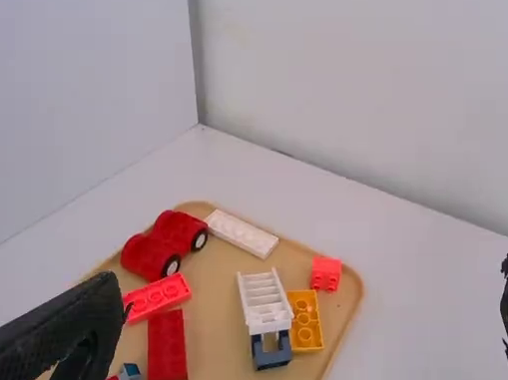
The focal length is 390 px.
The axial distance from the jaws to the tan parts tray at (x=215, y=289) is 24.3 cm.
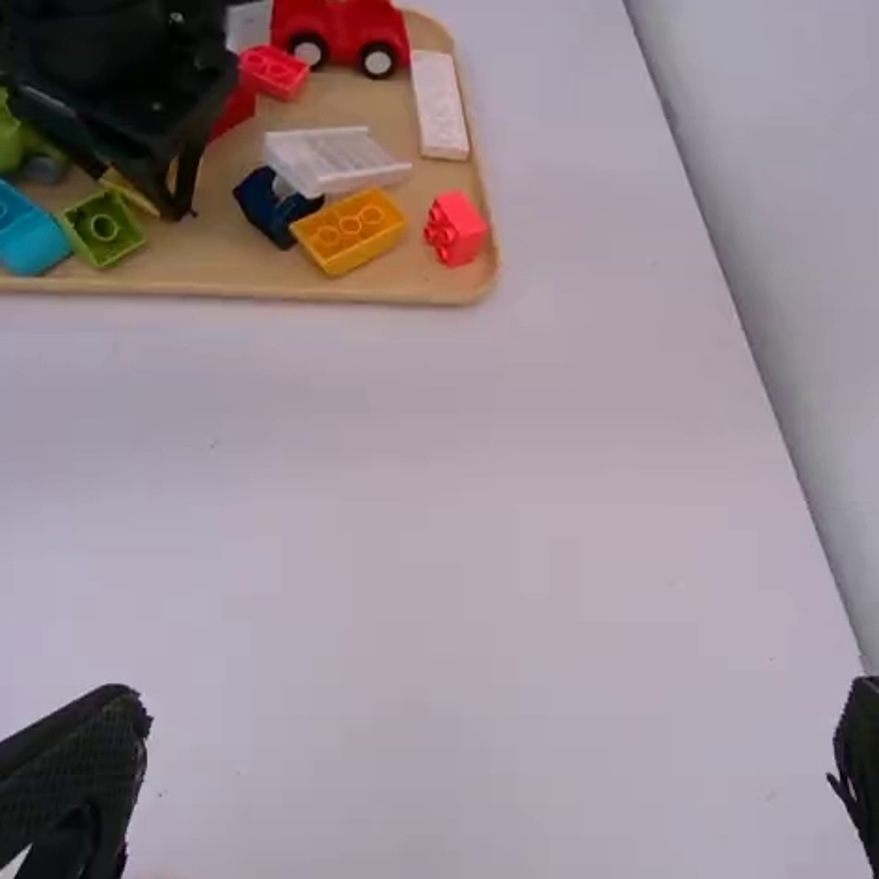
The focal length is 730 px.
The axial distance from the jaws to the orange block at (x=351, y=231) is 36.8 cm.
